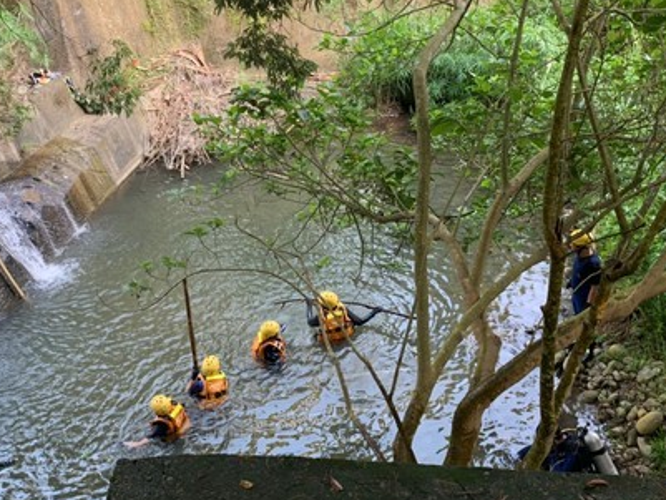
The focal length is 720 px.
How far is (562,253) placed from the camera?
2584mm

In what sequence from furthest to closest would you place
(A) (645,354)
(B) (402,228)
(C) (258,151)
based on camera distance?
(A) (645,354) → (B) (402,228) → (C) (258,151)

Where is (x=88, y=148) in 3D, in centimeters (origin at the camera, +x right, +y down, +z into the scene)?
(-416, -173, 1200)

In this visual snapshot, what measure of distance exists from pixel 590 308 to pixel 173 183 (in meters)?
10.6

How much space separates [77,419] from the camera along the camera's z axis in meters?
7.00

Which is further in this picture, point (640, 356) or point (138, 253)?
point (138, 253)

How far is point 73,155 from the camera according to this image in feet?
38.3

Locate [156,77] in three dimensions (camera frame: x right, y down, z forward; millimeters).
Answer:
(-3616, -3545, 14413)

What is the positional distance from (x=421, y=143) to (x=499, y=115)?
1544mm

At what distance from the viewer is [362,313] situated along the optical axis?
8.53 metres

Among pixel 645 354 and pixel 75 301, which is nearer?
pixel 645 354

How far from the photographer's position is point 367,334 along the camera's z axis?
323 inches

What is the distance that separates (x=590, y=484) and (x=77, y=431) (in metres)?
5.14

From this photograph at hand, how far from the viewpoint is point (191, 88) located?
559 inches

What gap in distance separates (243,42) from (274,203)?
22.2ft

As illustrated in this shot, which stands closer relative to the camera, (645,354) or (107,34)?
(645,354)

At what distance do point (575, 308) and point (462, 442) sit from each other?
306cm

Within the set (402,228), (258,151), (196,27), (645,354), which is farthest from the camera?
(196,27)

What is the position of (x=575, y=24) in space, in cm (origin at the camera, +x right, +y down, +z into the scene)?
(73, -68, 215)

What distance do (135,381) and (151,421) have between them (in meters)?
0.72

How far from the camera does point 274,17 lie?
14.4ft

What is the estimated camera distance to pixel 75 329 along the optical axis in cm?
842

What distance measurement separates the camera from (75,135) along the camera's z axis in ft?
40.6
